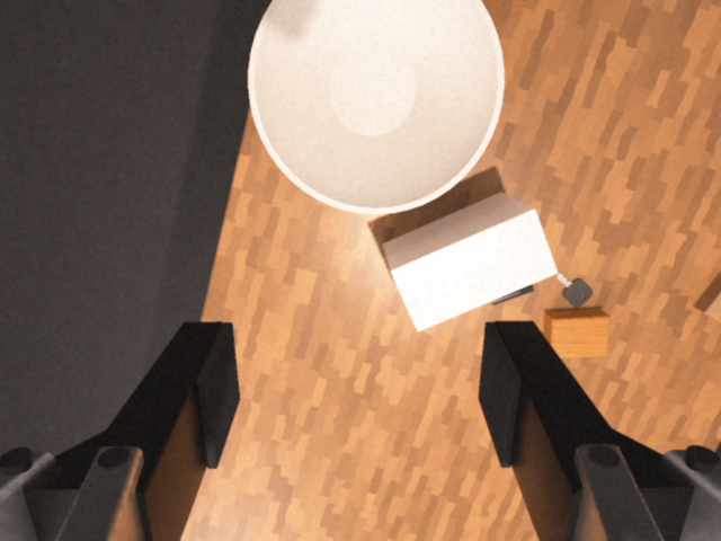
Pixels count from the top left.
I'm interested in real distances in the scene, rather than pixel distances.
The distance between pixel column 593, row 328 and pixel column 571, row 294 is 39 millimetres.
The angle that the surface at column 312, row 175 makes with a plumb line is 33 degrees.
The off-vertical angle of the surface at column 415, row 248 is 0 degrees.
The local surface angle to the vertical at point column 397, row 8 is 43 degrees.
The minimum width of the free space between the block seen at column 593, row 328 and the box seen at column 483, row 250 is 77 millimetres.
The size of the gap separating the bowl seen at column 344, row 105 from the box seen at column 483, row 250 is 35 millimetres.
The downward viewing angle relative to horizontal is 74 degrees.
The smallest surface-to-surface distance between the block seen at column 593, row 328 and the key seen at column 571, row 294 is 4 millimetres.
